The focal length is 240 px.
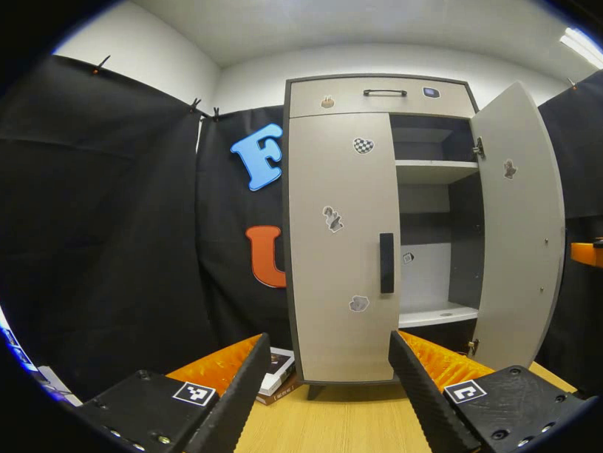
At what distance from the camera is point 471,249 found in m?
0.537

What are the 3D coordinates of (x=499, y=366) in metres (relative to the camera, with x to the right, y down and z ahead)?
(0.434, 0.361, 0.297)

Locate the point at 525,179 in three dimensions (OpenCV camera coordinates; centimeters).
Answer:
(41.4, -10.9, 28.6)

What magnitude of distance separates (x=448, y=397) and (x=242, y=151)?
115.2 cm

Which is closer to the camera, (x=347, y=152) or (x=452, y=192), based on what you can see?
(x=347, y=152)

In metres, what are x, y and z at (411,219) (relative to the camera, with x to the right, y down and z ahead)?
(0.365, -0.029, 0.730)

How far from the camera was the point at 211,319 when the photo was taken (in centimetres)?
101.3

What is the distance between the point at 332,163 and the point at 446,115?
13.74 inches

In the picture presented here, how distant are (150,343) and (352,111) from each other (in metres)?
1.094

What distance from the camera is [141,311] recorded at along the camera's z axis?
676 mm

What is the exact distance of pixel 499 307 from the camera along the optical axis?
36.5 cm

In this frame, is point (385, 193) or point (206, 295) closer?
point (385, 193)

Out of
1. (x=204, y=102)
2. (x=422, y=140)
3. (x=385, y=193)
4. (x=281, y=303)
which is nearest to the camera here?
(x=385, y=193)

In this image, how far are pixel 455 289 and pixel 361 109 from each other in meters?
0.681

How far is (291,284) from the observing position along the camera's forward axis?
523mm

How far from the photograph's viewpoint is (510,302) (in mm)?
328

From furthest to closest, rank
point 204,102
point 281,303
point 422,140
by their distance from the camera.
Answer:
point 204,102, point 281,303, point 422,140

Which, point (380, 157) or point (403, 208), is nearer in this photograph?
point (380, 157)

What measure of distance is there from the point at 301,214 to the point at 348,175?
14.5 centimetres

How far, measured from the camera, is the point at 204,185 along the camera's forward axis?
1.048 m

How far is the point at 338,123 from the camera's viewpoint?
516 millimetres

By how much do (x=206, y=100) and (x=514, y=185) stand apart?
1.913 metres

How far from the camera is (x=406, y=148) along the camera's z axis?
27.26 inches
